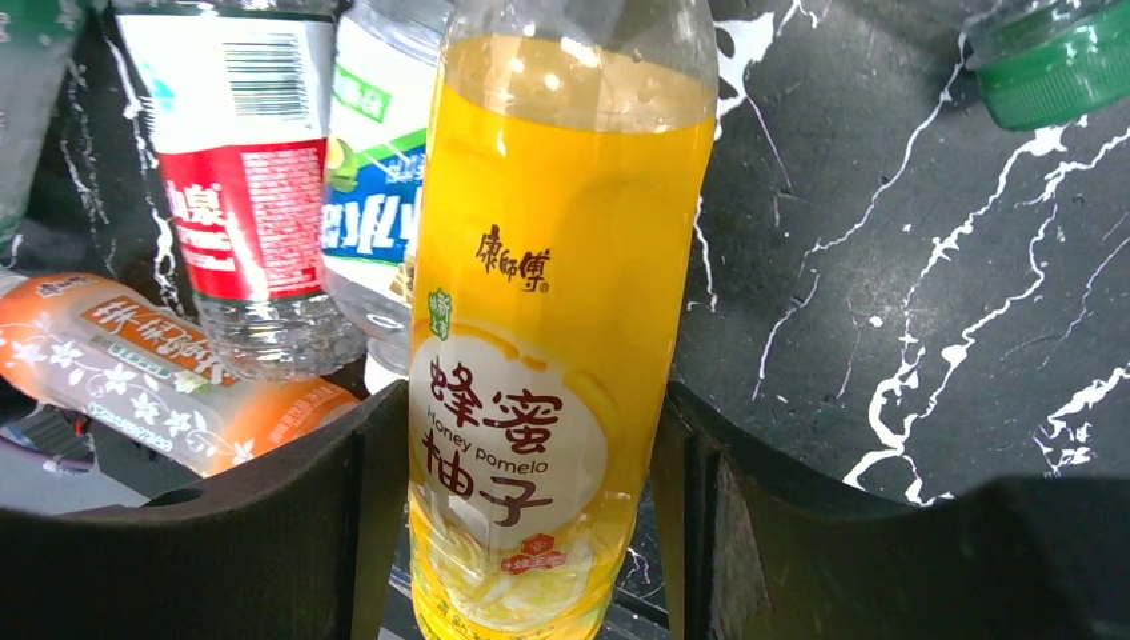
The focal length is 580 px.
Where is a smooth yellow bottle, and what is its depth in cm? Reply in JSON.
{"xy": [547, 240], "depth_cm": 9.0}
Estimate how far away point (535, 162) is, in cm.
8.5
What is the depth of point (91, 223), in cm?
30.0
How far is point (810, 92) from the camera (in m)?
0.172
